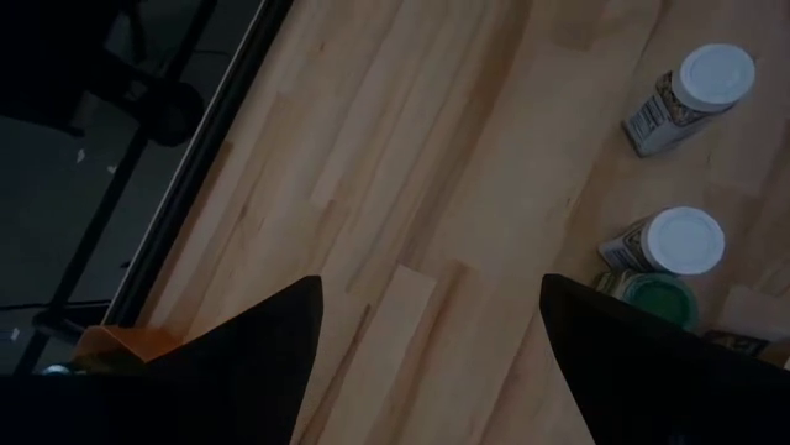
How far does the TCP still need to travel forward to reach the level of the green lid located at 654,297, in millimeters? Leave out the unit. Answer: 129
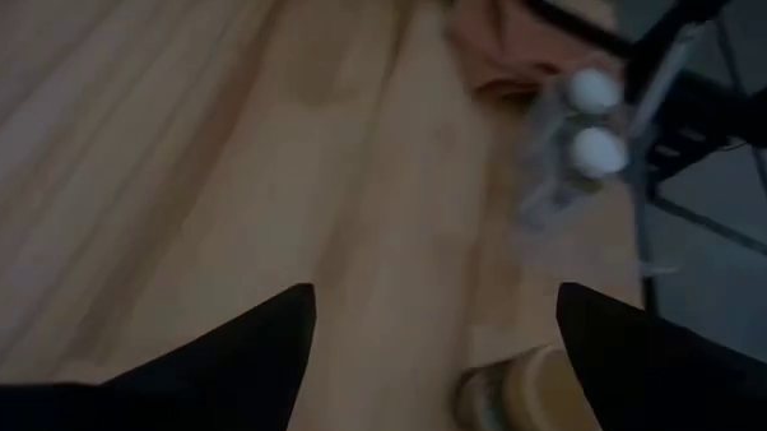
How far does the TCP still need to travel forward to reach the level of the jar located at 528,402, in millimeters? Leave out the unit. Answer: 89
